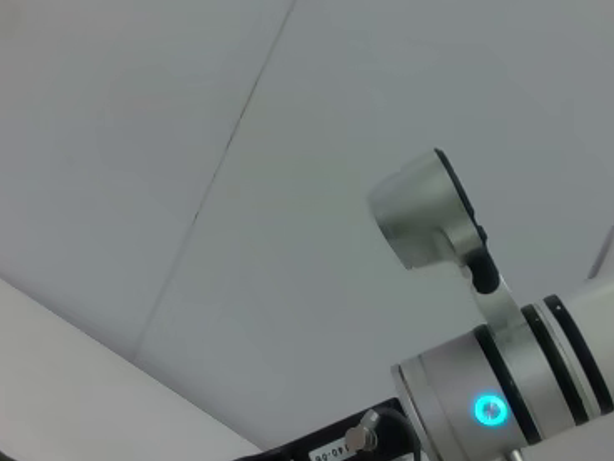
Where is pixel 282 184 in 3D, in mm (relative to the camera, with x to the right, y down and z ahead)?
(-24, -45, 994)

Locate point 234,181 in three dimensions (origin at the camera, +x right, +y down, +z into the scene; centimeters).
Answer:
(-7.3, -5.0, 101.8)

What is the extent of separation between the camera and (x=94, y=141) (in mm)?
1090

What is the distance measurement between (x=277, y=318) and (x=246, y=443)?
12.0 cm

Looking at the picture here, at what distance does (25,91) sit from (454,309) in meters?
0.548

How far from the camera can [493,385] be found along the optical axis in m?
0.493

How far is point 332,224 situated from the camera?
966 millimetres

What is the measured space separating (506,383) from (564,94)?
1.525 ft

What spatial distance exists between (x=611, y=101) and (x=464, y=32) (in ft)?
0.479

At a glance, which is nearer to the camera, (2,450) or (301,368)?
(2,450)

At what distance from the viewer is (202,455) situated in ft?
2.781

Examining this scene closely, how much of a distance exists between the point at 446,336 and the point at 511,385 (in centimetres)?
42.0

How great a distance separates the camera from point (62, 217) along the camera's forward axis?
1094 mm

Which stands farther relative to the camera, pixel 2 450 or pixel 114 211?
pixel 114 211

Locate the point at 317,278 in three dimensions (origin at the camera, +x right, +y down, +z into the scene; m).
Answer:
(0.010, 0.045, 0.964)

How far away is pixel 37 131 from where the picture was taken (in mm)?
1118

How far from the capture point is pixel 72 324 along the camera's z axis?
3.500ft

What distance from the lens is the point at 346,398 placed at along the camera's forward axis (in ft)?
3.070

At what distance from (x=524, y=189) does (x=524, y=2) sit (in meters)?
0.170

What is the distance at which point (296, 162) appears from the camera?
0.992 m

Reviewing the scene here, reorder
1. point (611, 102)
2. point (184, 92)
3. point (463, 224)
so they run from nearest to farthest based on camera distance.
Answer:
point (463, 224) → point (611, 102) → point (184, 92)

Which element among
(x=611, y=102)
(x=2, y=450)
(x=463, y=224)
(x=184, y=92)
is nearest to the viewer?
(x=463, y=224)

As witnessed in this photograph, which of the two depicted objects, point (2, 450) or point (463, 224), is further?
point (2, 450)
